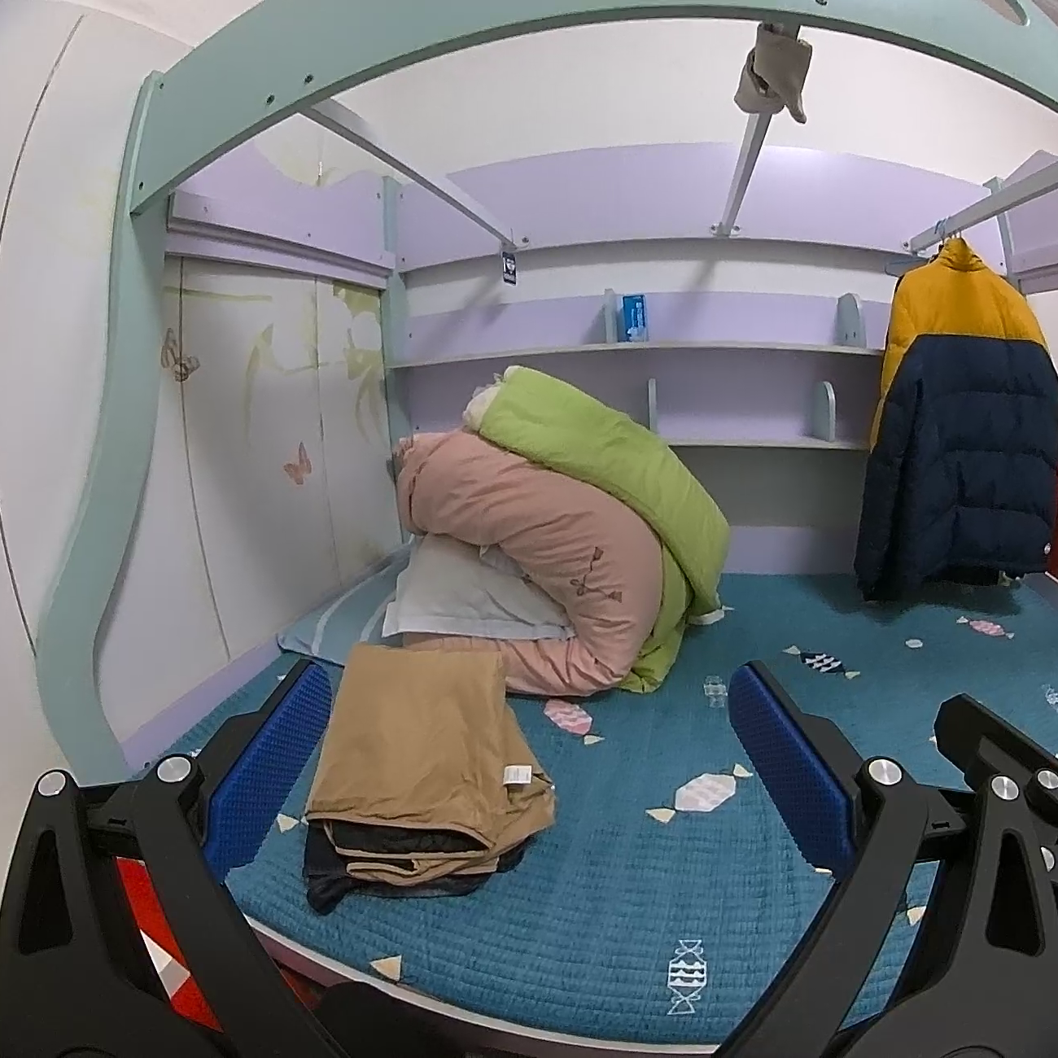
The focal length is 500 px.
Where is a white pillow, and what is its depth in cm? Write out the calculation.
Position in the image: (463, 594)
Opposite edges: (477, 637), (479, 548)
Size in the image = √((479 − 477)² + (637 − 548)²) = 89 px
Physical size ≈ 16.3 cm
Distance = focal length × physical size / size in the image = 500 × 16.3 / 89 = 91.6 cm
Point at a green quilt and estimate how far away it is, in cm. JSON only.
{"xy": [610, 456], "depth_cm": 92.0}
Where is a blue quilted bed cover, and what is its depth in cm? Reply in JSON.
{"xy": [610, 894], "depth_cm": 45.7}
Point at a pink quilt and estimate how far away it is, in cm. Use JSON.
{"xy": [529, 554], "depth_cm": 85.1}
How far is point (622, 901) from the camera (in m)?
0.45
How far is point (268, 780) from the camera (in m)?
0.08
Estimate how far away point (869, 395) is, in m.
1.03
